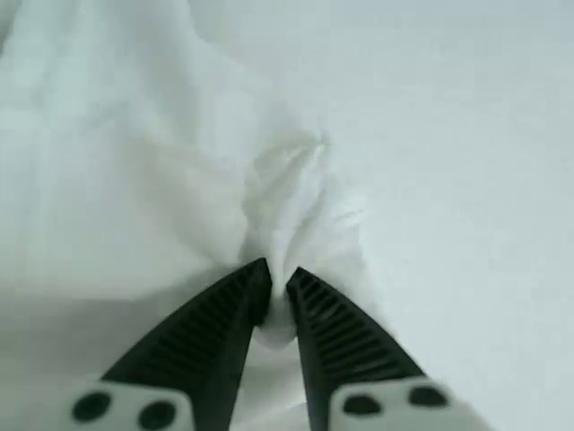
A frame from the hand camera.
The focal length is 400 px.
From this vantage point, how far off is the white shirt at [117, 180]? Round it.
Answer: 14 centimetres
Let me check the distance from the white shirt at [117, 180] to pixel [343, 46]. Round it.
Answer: 10 centimetres
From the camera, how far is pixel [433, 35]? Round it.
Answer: 16 centimetres
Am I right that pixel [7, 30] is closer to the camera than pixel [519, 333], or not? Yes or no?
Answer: Yes
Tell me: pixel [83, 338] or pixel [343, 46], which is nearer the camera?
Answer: Pixel [83, 338]
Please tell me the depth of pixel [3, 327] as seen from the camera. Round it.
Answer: 13 centimetres
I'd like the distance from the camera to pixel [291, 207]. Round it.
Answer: 14 centimetres
